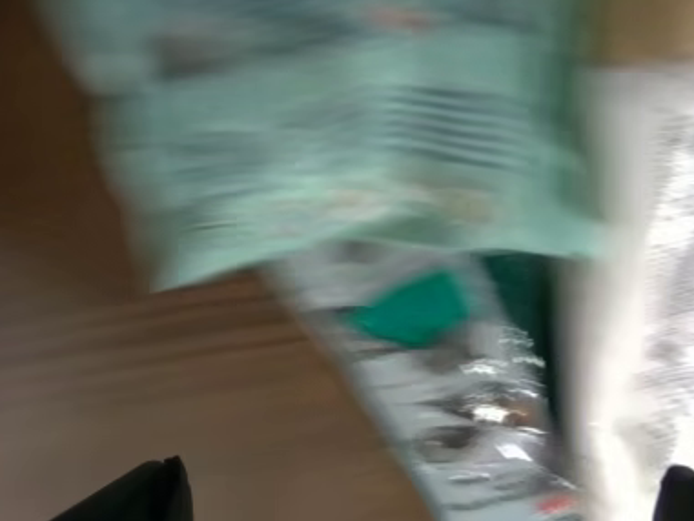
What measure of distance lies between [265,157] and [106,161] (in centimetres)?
7.9

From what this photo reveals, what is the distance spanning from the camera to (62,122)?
0.204 metres

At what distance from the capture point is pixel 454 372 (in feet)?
0.675

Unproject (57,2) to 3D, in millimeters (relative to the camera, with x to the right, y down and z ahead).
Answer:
(-86, -77, 187)

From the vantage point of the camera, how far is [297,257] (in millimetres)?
200

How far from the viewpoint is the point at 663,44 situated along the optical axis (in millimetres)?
122

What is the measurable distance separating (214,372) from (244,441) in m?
0.037

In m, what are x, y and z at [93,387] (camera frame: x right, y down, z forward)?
(-0.103, 0.052, 0.252)

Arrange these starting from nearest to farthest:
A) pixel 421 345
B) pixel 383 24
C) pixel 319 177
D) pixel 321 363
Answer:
pixel 383 24 < pixel 319 177 < pixel 421 345 < pixel 321 363

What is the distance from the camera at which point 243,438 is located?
25.4 centimetres

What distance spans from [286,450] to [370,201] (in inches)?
5.42

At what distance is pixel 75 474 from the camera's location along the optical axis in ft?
0.911

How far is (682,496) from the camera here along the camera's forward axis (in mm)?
74

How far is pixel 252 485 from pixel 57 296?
11.4 cm

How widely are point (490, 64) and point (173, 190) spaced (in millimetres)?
96

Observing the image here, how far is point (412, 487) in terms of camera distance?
25.4cm

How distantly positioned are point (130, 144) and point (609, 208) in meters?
0.131

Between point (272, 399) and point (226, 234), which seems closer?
point (226, 234)

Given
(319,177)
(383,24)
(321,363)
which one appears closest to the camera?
(383,24)

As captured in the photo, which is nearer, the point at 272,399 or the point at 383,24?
the point at 383,24

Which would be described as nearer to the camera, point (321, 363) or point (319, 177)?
point (319, 177)

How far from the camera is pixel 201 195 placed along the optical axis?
170mm

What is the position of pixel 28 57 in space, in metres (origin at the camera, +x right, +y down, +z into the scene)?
(-0.098, -0.063, 0.196)
